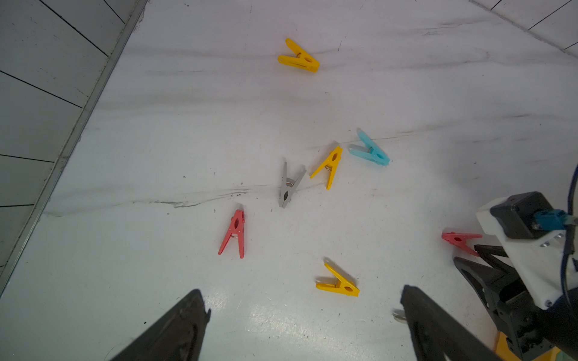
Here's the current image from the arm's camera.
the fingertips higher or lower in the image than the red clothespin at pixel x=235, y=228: lower
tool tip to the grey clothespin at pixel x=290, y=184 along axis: 175 millimeters
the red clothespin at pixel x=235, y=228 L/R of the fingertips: left
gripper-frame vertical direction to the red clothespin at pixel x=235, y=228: down
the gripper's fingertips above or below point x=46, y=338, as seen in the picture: above
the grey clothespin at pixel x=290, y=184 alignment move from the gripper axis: 9 millimeters left, 38 millimeters down
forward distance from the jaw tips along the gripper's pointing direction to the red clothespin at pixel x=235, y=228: 137 millimeters
